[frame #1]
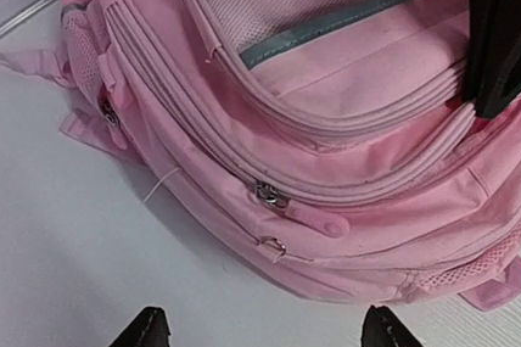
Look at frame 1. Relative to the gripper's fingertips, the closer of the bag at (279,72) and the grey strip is the bag.
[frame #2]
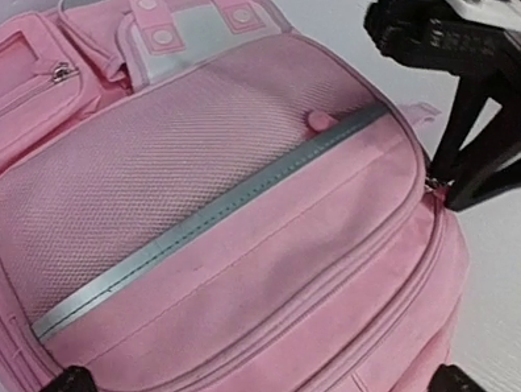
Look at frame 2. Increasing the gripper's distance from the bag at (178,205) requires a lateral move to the right.
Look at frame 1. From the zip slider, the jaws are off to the left as seen in the photo.
